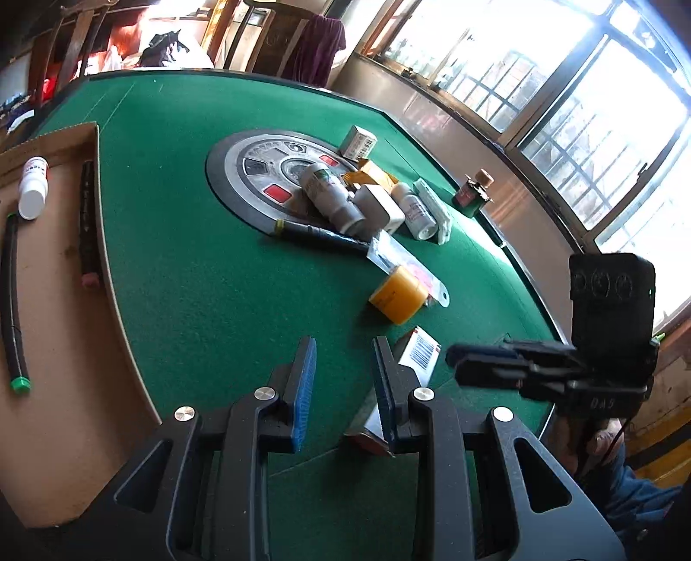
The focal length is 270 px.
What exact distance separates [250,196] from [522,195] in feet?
3.911

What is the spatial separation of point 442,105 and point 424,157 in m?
0.949

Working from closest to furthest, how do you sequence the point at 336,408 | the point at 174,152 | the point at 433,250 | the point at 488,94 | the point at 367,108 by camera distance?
the point at 336,408, the point at 174,152, the point at 433,250, the point at 367,108, the point at 488,94

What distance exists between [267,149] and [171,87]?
273mm

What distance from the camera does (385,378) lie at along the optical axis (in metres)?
0.083

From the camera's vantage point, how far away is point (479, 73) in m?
1.068

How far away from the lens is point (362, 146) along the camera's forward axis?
34.5 cm

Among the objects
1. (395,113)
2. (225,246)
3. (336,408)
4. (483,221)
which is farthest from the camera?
(395,113)

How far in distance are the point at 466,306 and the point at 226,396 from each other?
265 mm

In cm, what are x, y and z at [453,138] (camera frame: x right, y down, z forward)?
(58.7, -75.7, 117.5)

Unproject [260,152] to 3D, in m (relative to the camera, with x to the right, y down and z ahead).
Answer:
(-0.097, -0.152, 0.277)

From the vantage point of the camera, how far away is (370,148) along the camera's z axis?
1.141 feet

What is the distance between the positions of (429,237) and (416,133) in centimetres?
137.1

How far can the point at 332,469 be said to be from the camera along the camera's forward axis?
131 millimetres

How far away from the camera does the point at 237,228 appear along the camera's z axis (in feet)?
0.664

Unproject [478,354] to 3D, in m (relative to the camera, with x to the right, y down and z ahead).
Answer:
(0.085, 0.046, 0.147)

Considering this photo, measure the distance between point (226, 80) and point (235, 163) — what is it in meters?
0.343

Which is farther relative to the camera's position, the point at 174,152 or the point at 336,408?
the point at 174,152

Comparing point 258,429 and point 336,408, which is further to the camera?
point 336,408

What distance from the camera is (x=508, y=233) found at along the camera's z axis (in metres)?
1.051

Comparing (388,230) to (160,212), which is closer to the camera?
(160,212)

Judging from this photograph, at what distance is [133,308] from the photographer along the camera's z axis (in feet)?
0.421

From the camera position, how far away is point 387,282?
19.7 cm
